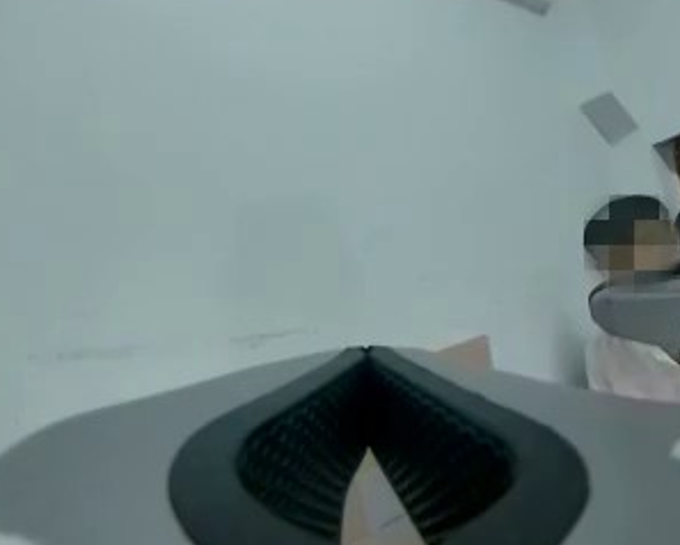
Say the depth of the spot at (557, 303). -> 0.925 m
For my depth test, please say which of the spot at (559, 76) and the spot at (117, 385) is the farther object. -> the spot at (559, 76)
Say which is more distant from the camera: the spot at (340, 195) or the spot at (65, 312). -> the spot at (340, 195)
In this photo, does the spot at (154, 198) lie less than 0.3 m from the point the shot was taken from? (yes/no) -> no
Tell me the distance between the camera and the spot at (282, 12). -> 0.702 m
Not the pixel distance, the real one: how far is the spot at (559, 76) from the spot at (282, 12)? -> 1.136 m
